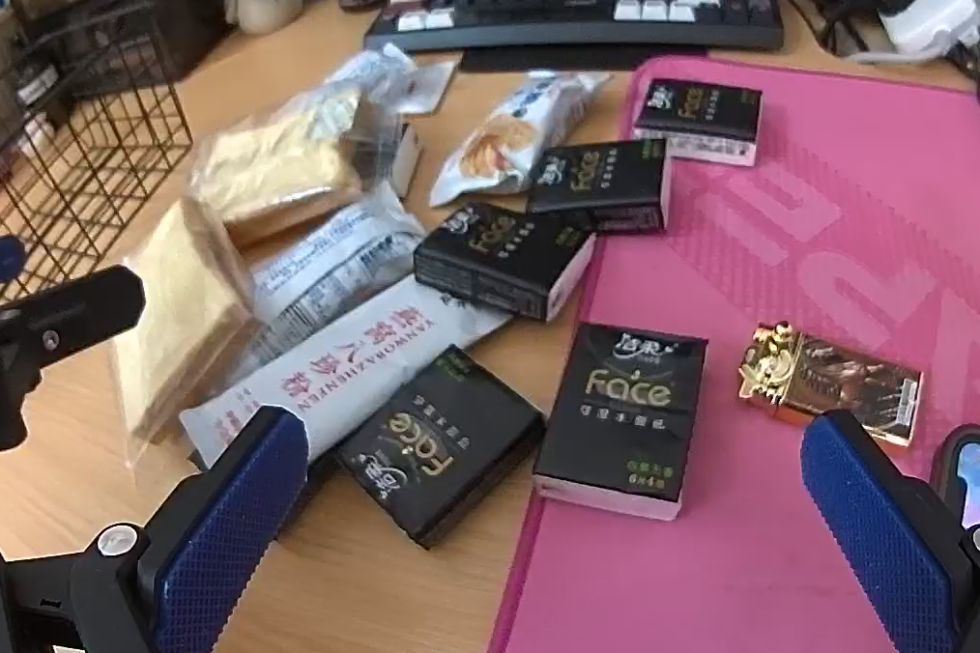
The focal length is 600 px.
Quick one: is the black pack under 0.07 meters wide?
yes

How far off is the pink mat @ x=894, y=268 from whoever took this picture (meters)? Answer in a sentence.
The picture puts the pink mat at a depth of 0.238 meters.

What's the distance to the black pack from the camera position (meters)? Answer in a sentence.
Relative to the camera, the black pack sits at a depth of 0.188 meters.

